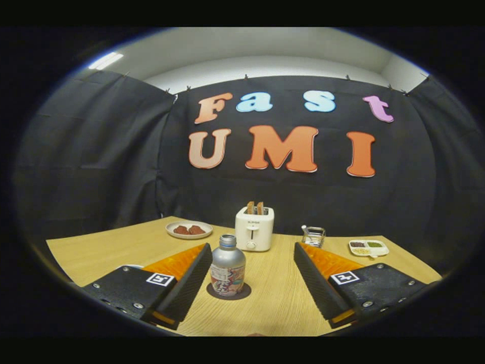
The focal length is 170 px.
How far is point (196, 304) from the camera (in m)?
0.245
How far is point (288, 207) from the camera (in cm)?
81.8
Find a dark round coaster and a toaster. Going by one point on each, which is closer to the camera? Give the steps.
Dark round coaster: pixel (246, 289), depth ≈ 32.3 cm
Toaster: pixel (253, 225), depth ≈ 54.1 cm
Depths: 32.3 < 54.1
Closer: dark round coaster
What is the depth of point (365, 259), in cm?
42.1
